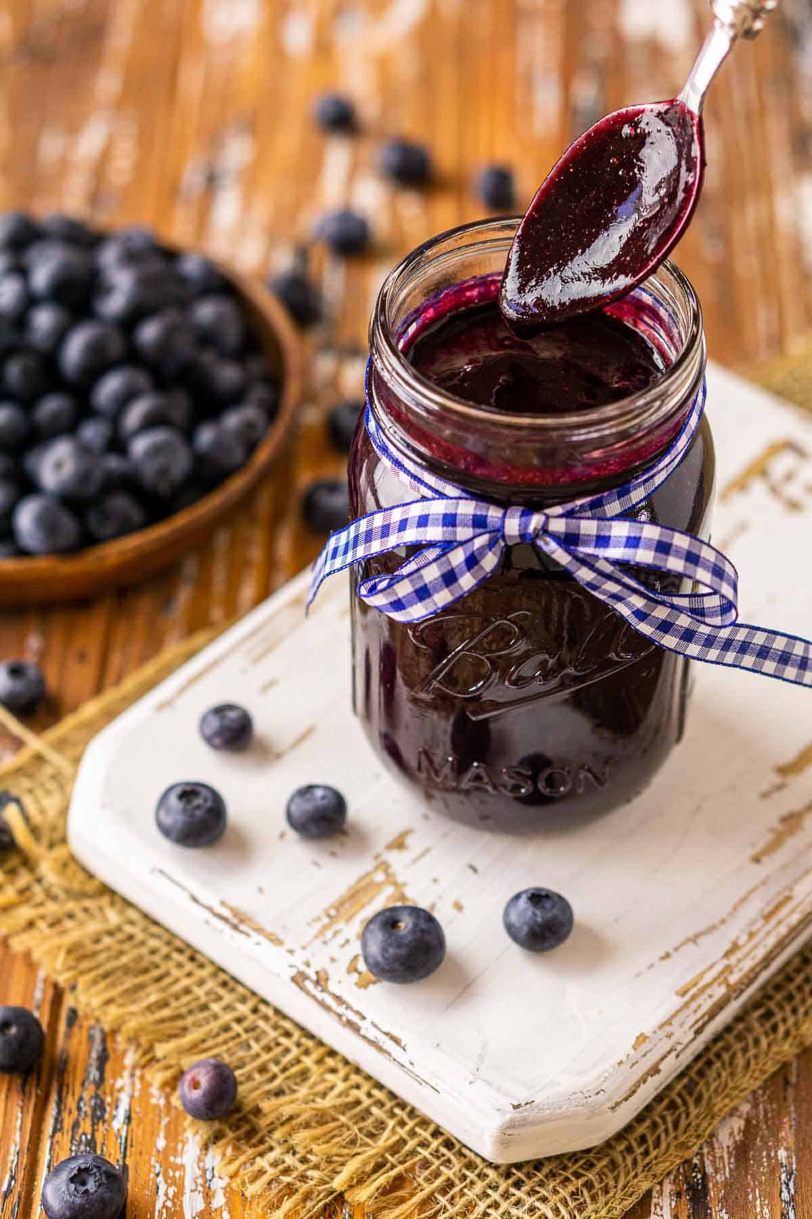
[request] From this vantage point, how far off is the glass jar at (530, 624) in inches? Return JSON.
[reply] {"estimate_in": 17.0}
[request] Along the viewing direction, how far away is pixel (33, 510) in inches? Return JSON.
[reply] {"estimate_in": 22.7}
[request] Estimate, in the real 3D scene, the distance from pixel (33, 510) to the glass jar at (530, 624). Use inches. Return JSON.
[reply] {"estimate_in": 7.8}
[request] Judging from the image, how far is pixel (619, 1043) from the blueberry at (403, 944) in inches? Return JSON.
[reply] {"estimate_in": 2.1}
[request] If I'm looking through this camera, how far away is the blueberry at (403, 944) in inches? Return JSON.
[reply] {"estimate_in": 18.3}
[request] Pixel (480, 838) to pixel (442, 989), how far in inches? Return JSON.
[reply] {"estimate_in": 1.6}
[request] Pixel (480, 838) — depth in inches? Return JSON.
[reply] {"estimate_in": 19.5}
